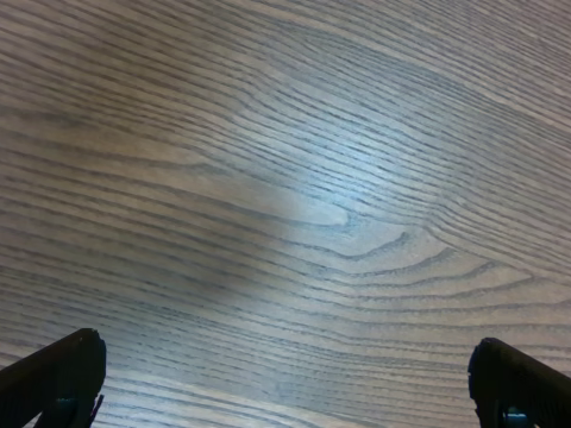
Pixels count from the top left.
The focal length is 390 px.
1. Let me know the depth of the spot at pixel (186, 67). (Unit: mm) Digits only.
194
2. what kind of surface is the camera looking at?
it's a brownish-grey surface with a wood grain pattern.
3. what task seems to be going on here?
nothing clear, no object is being handled
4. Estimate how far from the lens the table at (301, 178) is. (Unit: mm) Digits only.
211
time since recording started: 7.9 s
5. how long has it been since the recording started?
it's been 7.9 s since the recording started.
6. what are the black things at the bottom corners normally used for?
they look like gripper fingers, which are used for grasping and holding things.
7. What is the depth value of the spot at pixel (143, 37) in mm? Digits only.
189
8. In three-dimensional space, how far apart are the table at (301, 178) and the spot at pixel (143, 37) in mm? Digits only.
106
